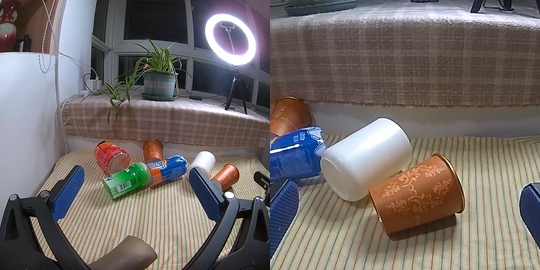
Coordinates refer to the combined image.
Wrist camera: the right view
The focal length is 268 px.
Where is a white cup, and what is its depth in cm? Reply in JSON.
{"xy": [367, 157], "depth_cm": 30.3}
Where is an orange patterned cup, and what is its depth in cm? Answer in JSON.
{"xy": [417, 194], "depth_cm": 25.8}
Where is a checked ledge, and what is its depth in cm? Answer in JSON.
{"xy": [396, 57], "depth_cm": 38.6}
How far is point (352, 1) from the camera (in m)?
0.488
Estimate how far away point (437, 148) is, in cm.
42.1
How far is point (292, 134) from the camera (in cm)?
33.2
